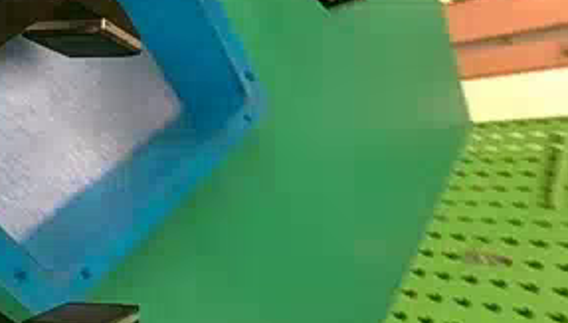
**Question:** Estimate how far from the lens point (204,96) is.
(A) 182.1cm (B) 85.6cm (C) 40.2cm
**Answer:** (C) 40.2cm

**Question:** Distance of point (268,20) from the lens?
(A) 14.5cm (B) 53.5cm (C) 27.8cm (D) 7.5cm
**Answer:** (B) 53.5cm

**Question:** Is point (266,191) set back farther from the camera than point (185,88)?
(A) No (B) Yes
**Answer:** (B) Yes

**Question:** Give the 3D distance separating point (268,20) and point (204,96).
(A) 8.6cm (B) 12.5cm (C) 18.2cm
**Answer:** (C) 18.2cm

